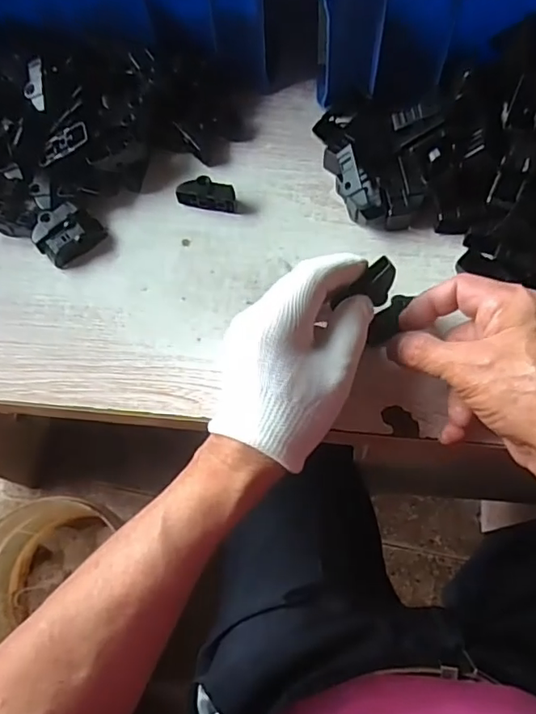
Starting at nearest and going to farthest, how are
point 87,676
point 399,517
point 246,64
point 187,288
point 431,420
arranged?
point 87,676, point 431,420, point 187,288, point 246,64, point 399,517

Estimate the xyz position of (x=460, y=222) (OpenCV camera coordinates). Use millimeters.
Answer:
(140, -98, 402)

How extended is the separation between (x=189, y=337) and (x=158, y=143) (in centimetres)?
16.8

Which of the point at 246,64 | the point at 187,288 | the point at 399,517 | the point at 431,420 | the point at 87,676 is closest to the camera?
the point at 87,676

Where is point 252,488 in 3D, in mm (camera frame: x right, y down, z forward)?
(-9, 74, 308)

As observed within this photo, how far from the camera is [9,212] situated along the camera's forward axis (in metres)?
0.430

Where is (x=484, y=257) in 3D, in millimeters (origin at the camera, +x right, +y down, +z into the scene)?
(154, -70, 391)

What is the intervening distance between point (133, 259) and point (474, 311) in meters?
0.251

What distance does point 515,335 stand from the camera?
0.303 m

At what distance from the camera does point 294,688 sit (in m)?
0.420

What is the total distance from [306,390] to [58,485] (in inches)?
37.82

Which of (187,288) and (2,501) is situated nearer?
(187,288)

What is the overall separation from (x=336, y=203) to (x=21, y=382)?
27.2 cm

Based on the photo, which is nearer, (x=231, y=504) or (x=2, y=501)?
(x=231, y=504)

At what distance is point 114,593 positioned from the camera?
0.301 meters

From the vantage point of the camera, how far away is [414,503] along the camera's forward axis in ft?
3.557

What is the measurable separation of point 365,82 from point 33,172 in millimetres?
268

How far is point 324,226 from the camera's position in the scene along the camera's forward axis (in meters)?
0.429

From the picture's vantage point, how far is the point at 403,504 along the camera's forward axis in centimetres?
108.8

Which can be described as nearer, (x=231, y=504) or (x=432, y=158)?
(x=231, y=504)

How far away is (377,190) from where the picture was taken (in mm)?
413

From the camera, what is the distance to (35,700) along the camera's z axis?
280mm

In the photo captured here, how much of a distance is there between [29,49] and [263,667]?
510 millimetres
